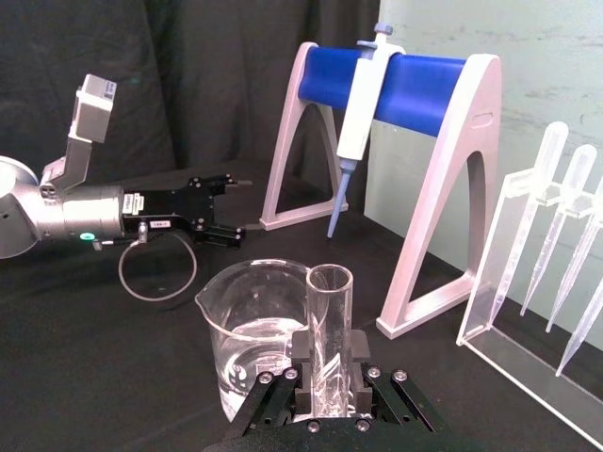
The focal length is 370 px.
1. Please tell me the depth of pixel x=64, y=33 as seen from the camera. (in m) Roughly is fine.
0.63
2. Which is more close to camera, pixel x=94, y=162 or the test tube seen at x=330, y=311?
test tube seen at x=330, y=311
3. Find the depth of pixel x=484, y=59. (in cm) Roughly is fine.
30
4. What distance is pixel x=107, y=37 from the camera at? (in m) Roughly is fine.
0.66
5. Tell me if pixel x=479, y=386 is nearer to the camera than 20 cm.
No.
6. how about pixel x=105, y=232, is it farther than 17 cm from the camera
Yes.
